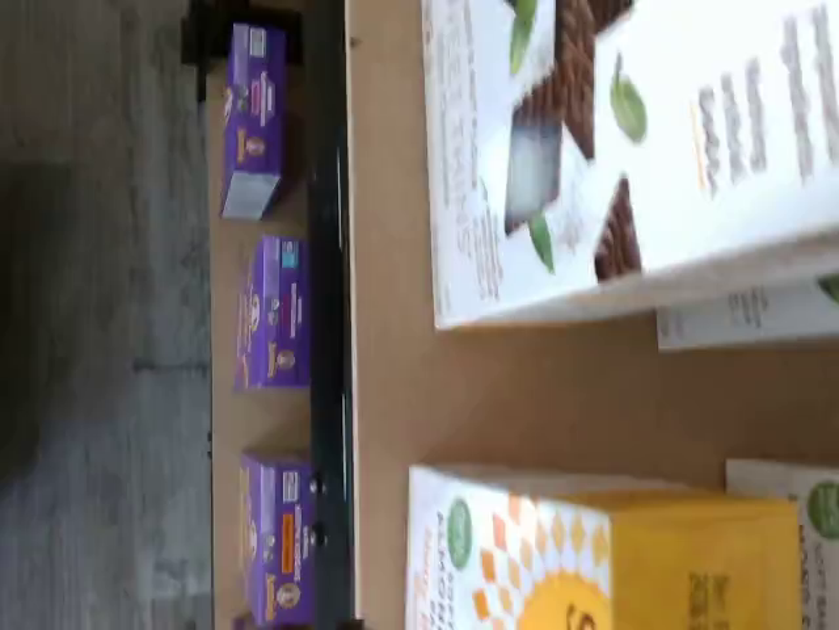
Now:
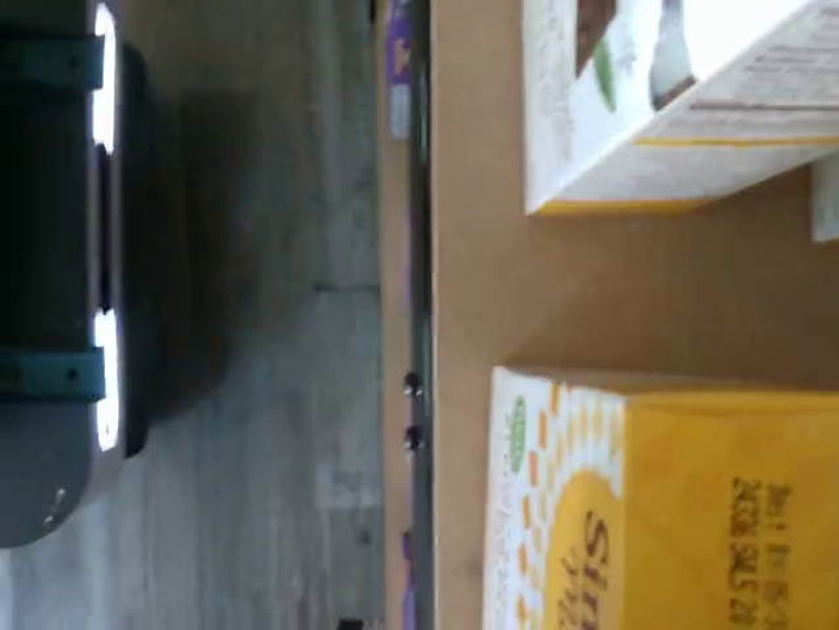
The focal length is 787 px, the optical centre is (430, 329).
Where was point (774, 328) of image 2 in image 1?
[632, 424]
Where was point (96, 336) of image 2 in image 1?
out of view
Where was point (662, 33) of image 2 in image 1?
[610, 231]
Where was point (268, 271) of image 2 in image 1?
[84, 348]
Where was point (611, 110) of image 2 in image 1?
[550, 272]
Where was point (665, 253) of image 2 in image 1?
[548, 363]
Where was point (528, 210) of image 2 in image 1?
[440, 325]
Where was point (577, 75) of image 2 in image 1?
[507, 234]
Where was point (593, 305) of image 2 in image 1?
[492, 408]
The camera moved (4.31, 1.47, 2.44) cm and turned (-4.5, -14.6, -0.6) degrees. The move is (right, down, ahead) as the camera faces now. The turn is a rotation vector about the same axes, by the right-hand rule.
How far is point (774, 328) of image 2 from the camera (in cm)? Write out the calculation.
Same point in image 1: (632, 424)
Lens distortion: small
Without the rotation = (632, 424) rotated by (4.5, 14.6, 0.6) degrees = (863, 372)
Disparity in x = 863 - 774 = 89 px
Pixels from centre = 863 - 430 = 433 px
Depth = (focal length * move right - pixels from centre * move ahead) / disparity = (787 * 4.31 - 433 * 2.44) / 89 = (3391.97 - 1056.52) / 89 = 2335.45 / 89 = 26.2 cm
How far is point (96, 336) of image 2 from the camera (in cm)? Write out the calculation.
Same point in image 1: out of view, so can't triangulate
Depth ≈ 62.8 cm
